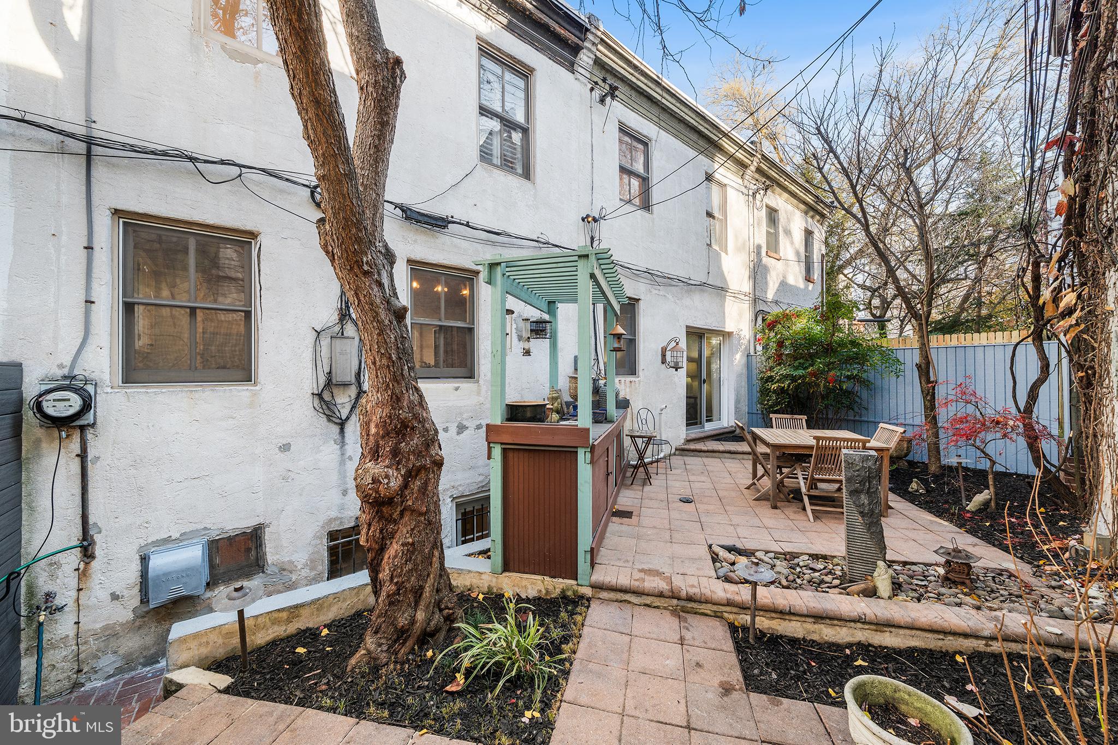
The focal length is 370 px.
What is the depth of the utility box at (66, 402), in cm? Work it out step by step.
Edge pixels: (30, 403), (95, 402)
Physical size ≈ 47.7 cm
Size in the image = √((95 - 30)² + (403 - 402)²) = 65 px
Depth = focal length · physical size / size in the image = 370 · 47.7 / 65 = 271.5 cm
